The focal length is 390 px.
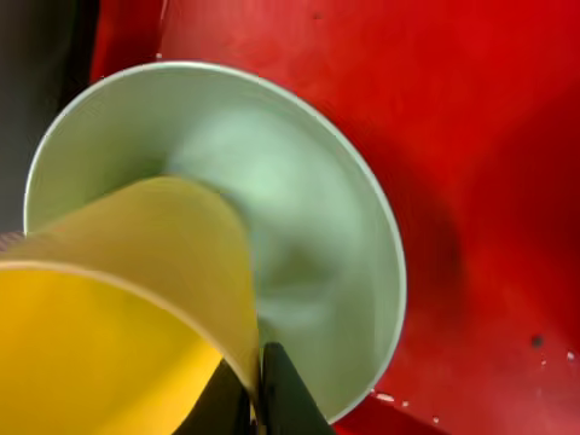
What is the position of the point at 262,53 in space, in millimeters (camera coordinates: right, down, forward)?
(-10, -56, 134)

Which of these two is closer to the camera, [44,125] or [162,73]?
[162,73]

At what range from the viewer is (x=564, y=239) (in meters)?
0.132

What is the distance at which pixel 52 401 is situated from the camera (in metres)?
0.101

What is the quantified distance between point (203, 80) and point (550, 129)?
10.3 centimetres

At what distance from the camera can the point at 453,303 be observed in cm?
14.6

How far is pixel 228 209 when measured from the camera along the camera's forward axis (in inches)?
5.60

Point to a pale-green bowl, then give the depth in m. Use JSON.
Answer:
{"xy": [319, 242], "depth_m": 0.145}

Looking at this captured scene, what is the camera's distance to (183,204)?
4.52 inches

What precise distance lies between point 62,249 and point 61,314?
0.053 m

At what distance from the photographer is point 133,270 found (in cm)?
7.0

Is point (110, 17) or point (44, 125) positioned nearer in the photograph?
point (110, 17)

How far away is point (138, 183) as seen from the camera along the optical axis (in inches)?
5.18

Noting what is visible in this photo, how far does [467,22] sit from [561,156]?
49 mm

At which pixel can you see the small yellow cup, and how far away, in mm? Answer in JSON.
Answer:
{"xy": [79, 326], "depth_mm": 115}

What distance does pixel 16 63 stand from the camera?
0.130 m

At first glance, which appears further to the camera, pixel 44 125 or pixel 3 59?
pixel 44 125

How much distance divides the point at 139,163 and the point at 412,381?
135mm

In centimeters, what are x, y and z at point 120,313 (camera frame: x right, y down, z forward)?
(-5.7, 3.2, 12.6)
